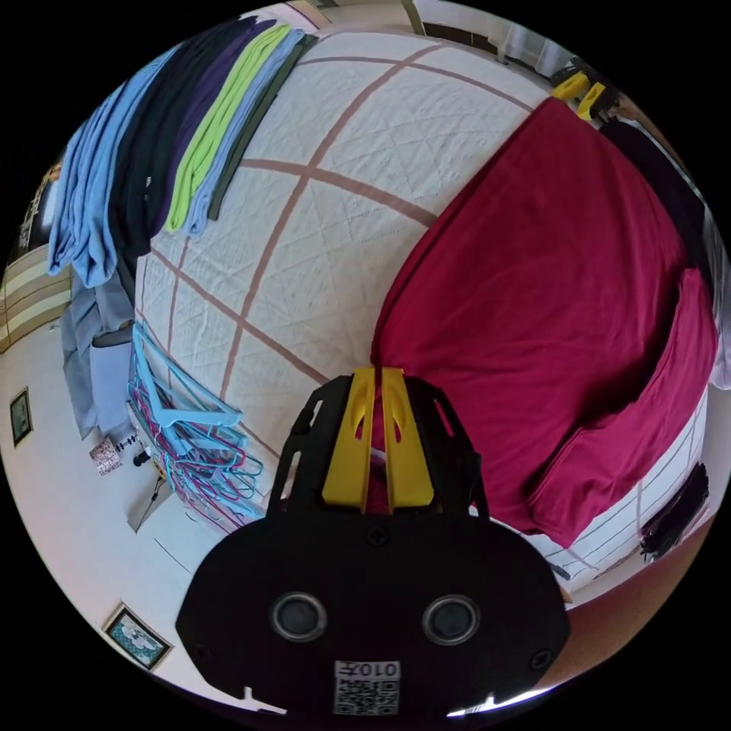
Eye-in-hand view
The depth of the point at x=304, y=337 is 202 mm.
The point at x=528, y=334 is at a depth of 138 mm.
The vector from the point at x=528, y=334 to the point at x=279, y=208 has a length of 247 mm.
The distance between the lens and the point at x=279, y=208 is 158 mm.
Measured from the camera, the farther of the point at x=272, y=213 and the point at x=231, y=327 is the point at x=231, y=327.
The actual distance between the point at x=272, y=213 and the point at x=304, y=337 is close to 132 mm.
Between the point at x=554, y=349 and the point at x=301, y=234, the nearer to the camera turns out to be the point at x=554, y=349.
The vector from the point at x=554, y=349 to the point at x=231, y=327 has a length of 336 mm.
